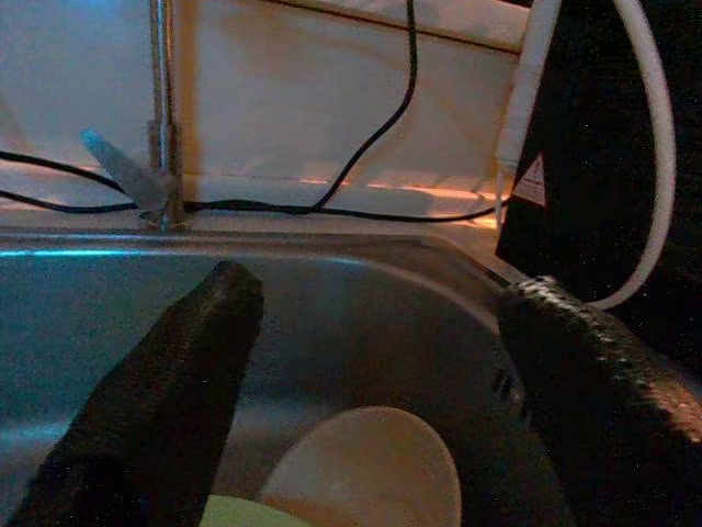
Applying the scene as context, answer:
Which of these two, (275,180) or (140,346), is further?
(275,180)

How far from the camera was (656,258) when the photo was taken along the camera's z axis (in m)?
0.22

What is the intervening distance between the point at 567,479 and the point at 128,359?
0.245 ft

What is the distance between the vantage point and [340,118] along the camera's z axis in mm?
431

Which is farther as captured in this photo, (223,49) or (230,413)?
(223,49)

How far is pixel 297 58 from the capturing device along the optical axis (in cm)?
39.6

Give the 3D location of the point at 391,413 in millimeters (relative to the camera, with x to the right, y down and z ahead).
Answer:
(31, 112, 316)

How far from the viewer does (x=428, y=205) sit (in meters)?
0.49

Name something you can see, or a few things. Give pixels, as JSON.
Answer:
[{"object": "cream plate", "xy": [366, 467]}]

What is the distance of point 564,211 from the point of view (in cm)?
33.4

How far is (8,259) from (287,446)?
25.4cm

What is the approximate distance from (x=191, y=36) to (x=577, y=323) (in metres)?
0.38

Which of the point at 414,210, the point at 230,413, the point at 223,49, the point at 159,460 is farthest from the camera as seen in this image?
the point at 414,210

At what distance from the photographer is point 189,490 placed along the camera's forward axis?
0.07 metres

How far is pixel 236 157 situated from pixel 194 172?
0.04 m

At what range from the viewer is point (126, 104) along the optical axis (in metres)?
0.37

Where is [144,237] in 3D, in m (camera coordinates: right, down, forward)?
(-0.158, -0.016, 0.339)

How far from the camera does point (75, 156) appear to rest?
0.37m
